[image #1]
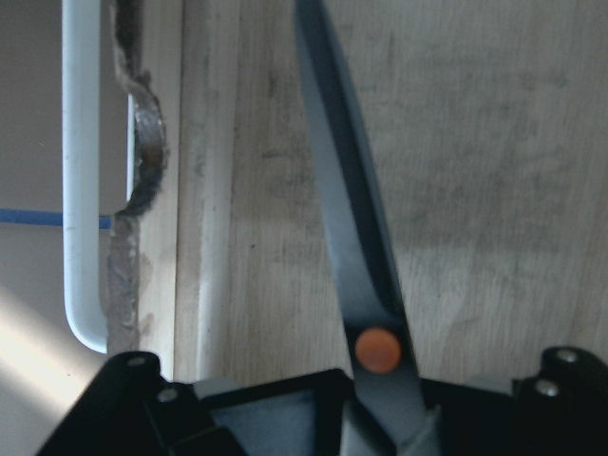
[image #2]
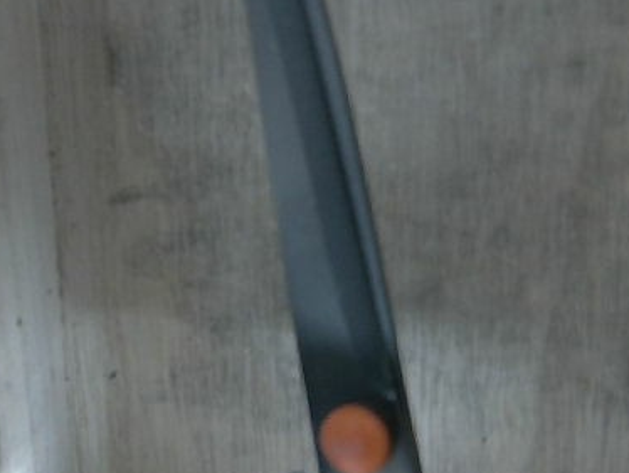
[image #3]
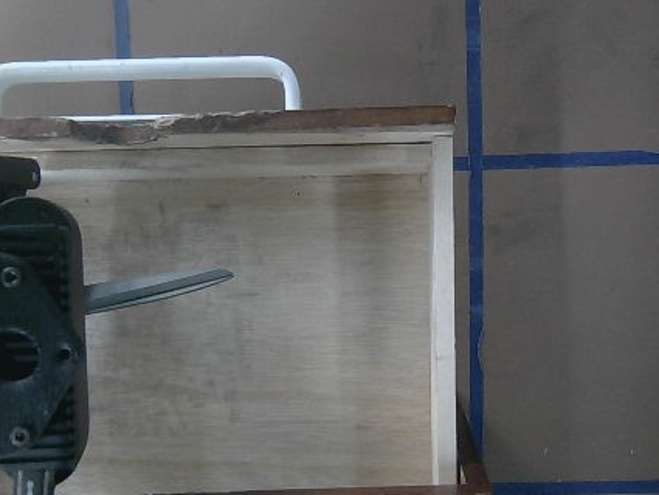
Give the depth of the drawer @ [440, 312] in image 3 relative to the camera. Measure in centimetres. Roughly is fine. 35 cm
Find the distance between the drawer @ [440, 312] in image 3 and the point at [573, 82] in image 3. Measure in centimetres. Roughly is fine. 23 cm
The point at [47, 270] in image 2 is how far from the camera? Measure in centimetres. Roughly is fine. 17 cm
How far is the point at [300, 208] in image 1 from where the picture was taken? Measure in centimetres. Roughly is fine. 20 cm
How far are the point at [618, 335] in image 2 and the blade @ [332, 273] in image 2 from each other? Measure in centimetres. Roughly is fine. 10 cm
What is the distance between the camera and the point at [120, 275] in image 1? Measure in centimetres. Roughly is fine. 14 cm
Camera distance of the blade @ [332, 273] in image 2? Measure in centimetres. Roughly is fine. 11 cm
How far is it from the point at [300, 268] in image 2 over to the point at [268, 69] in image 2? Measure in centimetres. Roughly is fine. 3 cm
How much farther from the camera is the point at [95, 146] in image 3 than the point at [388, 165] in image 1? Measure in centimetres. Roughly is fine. 18 cm
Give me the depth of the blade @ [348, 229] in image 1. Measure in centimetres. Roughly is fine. 10 cm
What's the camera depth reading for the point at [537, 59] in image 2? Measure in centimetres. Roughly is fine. 17 cm
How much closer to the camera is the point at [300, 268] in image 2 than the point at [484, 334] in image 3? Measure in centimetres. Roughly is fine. 40 cm
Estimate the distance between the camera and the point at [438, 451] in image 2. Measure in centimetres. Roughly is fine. 18 cm
